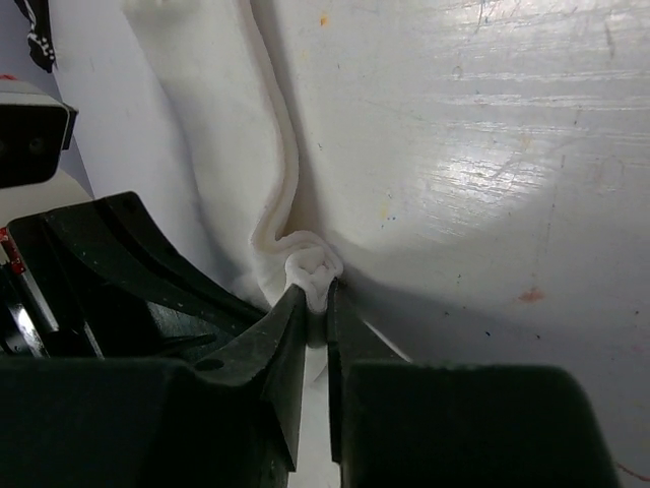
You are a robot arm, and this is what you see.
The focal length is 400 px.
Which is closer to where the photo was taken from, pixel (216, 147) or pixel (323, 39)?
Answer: Pixel (323, 39).
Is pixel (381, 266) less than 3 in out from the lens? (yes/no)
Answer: No.
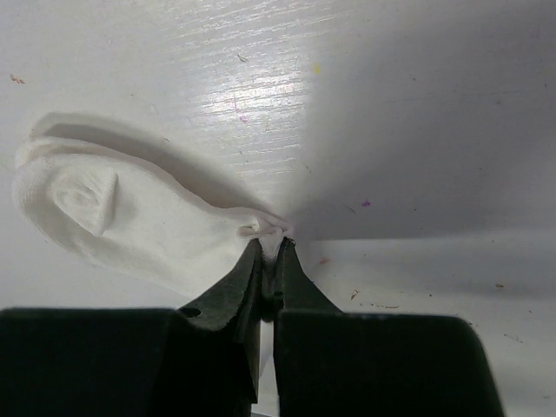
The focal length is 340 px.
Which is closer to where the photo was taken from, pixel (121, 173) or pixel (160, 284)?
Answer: Pixel (121, 173).
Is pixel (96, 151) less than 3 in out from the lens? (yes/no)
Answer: No.
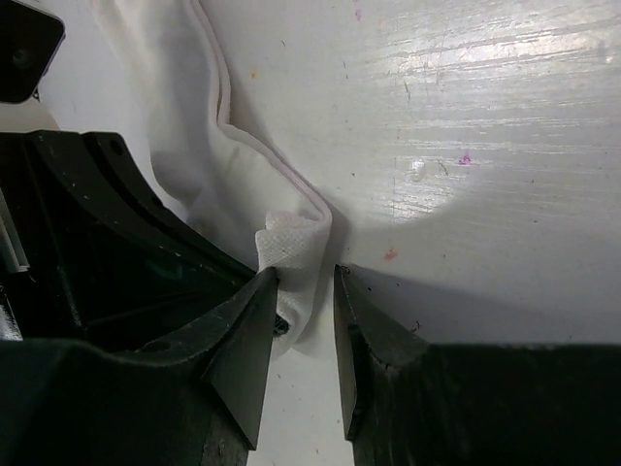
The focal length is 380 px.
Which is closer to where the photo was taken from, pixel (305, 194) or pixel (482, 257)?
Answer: Pixel (482, 257).
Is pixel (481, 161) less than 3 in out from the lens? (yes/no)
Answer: No.
